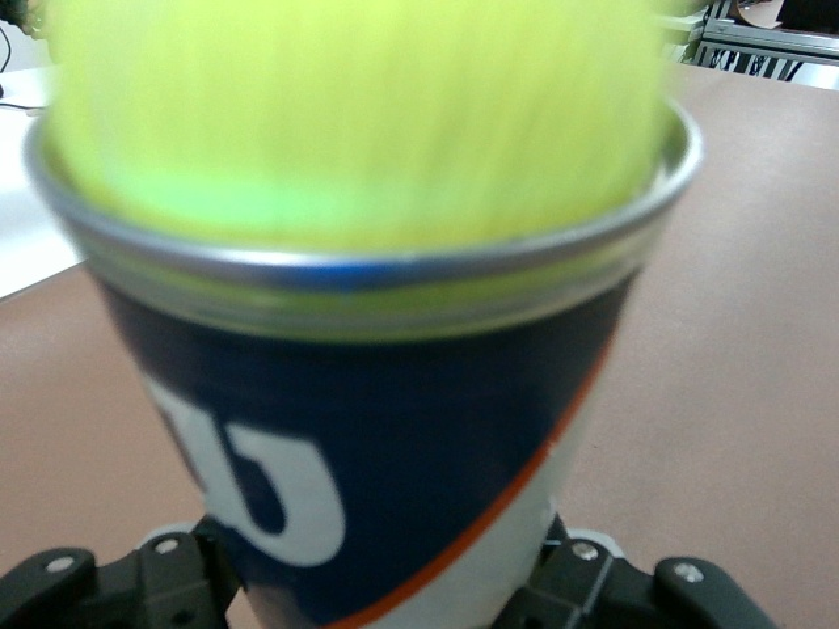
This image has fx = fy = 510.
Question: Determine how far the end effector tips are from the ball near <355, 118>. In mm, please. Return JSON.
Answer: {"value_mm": 133}

